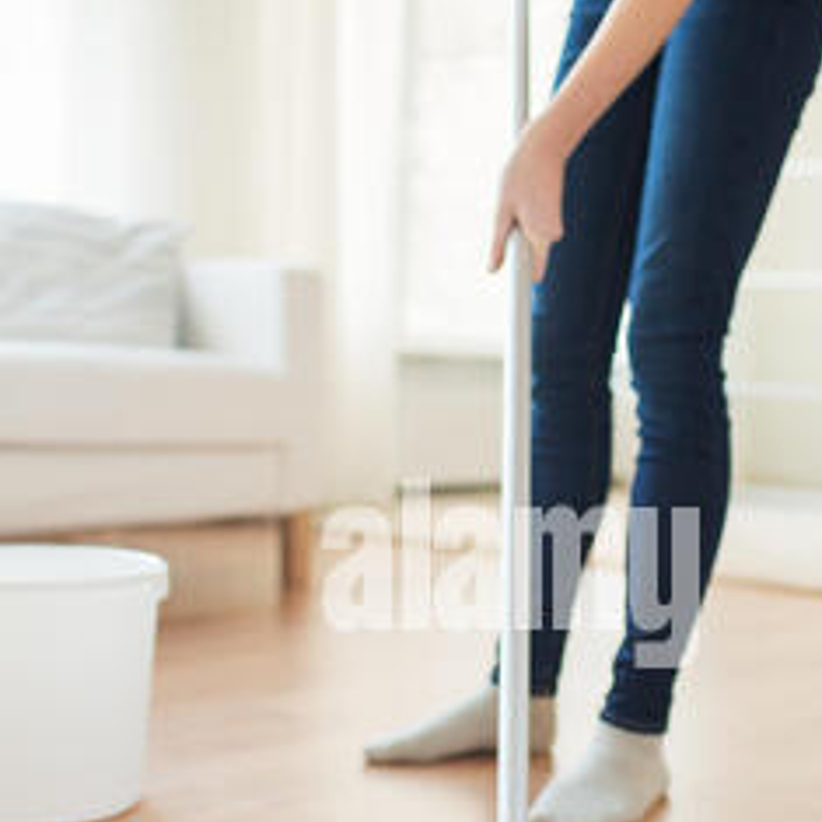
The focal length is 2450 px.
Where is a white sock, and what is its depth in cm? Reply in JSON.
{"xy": [463, 732], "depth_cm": 272.6}
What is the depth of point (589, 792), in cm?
249.9
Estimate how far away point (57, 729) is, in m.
2.417
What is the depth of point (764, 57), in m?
2.376
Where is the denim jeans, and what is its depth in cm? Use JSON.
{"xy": [673, 236], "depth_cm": 239.9}
